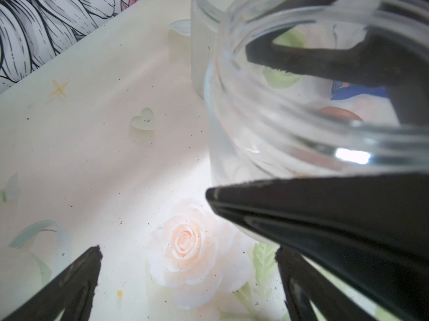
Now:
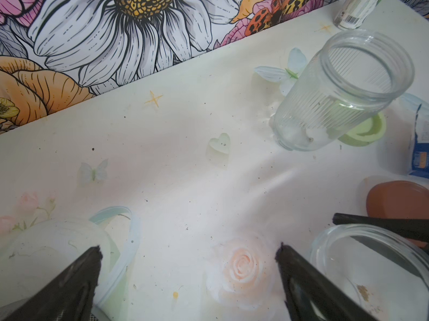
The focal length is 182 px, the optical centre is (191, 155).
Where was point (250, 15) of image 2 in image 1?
out of view
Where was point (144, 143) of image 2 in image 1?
[56, 143]
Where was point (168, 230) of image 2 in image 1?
[100, 230]
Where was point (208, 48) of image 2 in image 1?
[114, 13]
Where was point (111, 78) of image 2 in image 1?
[0, 76]
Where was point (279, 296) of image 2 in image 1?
[226, 259]
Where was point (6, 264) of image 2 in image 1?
out of view
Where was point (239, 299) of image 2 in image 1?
[186, 276]
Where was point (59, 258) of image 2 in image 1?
out of view
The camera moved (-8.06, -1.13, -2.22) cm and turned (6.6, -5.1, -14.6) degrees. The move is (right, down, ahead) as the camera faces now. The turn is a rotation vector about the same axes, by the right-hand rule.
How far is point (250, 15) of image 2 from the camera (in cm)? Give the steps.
In image 1: out of view, so can't triangulate
Depth by eye ≈ 34.9 cm
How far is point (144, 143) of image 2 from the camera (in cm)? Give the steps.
In image 1: (56, 143)
Lens distortion: small
Without the rotation = (56, 143) rotated by (-6.6, 5.1, 14.6) degrees = (85, 134)
Parallax in x = 85 - 144 = -59 px
Pixels from centre = 85 - 191 = -106 px
Depth = (focal length × move right - pixels from centre × move ahead) / parallax = (182 × (-8.06) - (-106) × (-2.22)) / (-59) = (-1466.92 - 235.32) / (-59) = -1702.24 / (-59) = 28.9 cm
